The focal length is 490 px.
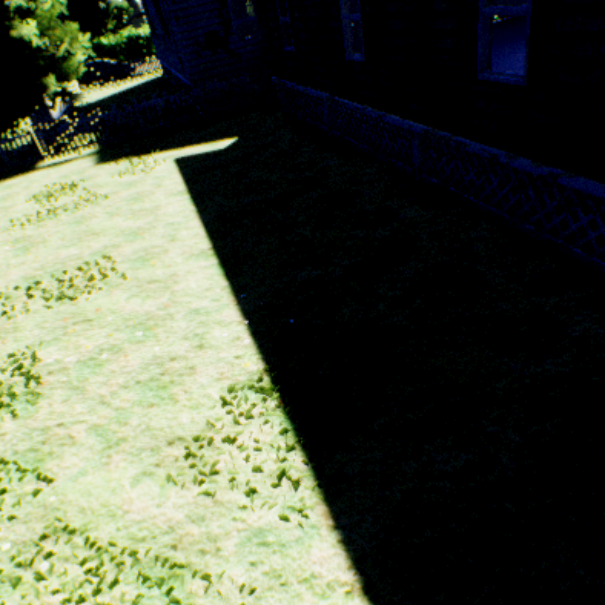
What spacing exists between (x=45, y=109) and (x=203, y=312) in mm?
19505

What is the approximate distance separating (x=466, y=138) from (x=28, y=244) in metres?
9.47

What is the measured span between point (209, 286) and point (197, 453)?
3.55 meters

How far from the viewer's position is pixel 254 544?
3.85 m

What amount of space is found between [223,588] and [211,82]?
2030 centimetres

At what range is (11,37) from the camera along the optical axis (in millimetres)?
18917

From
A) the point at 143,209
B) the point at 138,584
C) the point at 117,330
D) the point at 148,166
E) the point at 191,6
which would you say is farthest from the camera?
the point at 191,6

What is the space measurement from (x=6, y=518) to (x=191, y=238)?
20.4 feet

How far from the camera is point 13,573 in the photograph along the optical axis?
400cm

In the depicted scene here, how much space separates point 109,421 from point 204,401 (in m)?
1.13

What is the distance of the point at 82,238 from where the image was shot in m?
10.9

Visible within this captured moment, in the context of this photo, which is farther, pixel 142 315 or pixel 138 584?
pixel 142 315

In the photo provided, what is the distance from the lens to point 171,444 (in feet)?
16.4

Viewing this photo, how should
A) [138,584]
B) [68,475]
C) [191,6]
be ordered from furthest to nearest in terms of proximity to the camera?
[191,6] → [68,475] → [138,584]

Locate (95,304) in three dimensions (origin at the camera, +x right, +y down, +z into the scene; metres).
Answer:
(-3.43, 0.07, 8.06)

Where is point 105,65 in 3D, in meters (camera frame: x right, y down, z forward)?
(-15.63, -18.40, 40.23)

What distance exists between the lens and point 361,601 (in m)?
3.33

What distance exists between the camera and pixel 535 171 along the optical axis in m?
6.66

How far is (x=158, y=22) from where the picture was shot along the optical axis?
86.8ft

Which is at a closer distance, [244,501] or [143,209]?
[244,501]

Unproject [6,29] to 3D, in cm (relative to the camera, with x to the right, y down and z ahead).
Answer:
(-1106, -1003, 1910)

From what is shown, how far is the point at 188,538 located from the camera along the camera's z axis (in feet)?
13.1
